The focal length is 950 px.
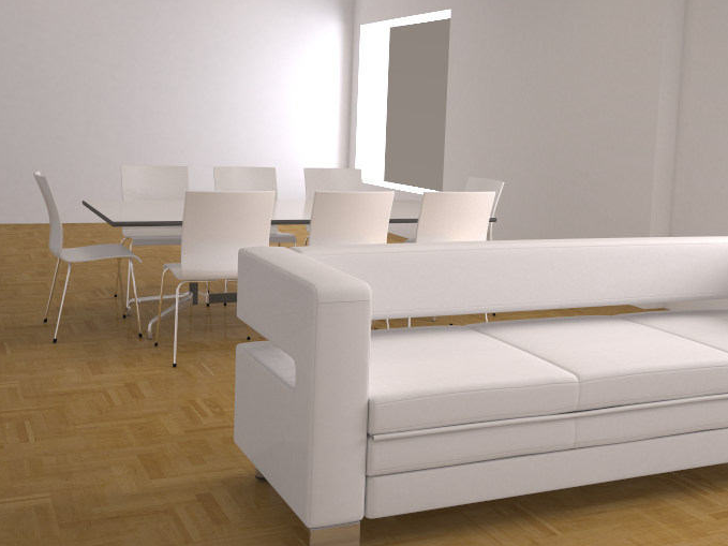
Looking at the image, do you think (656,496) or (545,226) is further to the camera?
(545,226)

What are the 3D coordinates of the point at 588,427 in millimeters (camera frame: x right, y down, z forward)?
(751, 516, 3199)

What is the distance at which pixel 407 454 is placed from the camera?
9.62 feet

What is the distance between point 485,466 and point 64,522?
136 centimetres

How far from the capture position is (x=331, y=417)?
2.81 metres

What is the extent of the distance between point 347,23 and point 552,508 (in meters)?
9.34

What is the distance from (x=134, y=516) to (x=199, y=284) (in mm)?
4250

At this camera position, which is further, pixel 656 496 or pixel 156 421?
pixel 156 421

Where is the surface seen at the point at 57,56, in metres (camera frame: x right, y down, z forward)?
(-3.39, -2.40, 10.50)

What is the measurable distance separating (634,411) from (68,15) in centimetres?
897

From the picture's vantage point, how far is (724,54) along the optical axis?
252 inches

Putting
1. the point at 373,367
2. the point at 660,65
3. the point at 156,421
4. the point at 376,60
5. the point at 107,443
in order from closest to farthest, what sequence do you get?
the point at 373,367 < the point at 107,443 < the point at 156,421 < the point at 660,65 < the point at 376,60

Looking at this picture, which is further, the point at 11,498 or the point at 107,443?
the point at 107,443

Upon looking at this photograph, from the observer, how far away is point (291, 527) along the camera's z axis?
316 cm

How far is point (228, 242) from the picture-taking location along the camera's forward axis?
5026mm

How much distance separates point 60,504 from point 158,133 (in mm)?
8279

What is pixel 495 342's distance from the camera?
3.53 metres

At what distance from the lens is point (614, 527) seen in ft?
10.6

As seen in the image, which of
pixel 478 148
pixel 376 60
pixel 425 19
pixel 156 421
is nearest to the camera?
pixel 156 421

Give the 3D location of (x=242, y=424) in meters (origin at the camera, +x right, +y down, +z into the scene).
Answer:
(-0.43, 0.54, 3.43)

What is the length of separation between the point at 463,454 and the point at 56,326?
357 cm

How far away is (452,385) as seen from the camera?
2973mm

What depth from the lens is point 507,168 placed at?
8.65 m
